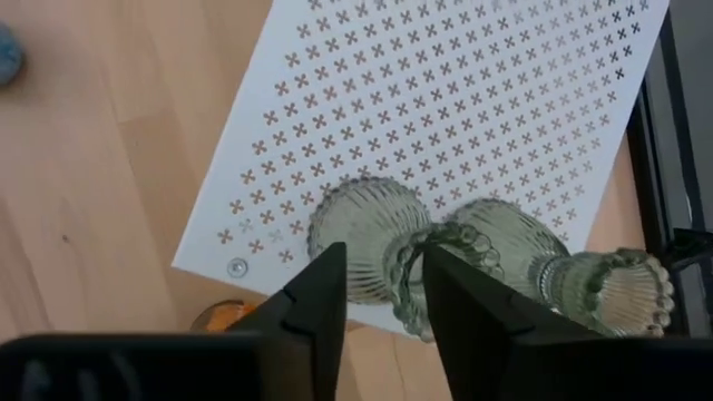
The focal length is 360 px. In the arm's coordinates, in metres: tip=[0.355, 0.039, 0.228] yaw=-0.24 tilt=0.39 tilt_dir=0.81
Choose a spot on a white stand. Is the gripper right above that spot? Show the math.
White stand: at (468, 100)
Going straight down, the gripper lands at: (315, 213)
Error right in the image ≈ 0.073 m
Error up in the image ≈ 0.073 m
Image right, in the arm's axes = (cos(yaw), sin(yaw)) = (cos(-0.24), sin(-0.24)) = (0.971, -0.238)
Image up, in the arm's axes = (-sin(yaw), cos(yaw)) = (0.238, 0.971)
Move = error right · image right + error up · image up = 0.073 · (0.971, -0.238) + 0.073 · (0.238, 0.971) = (0.088, 0.054) m
Target = tip + move = (0.355, 0.039) + (0.088, 0.054) = (0.443, 0.093) m
Length of the move = √(0.088² + 0.054²) = 0.103 m
Lined up (within 0.02 m)? 0.103 ≥ 0.02, so no
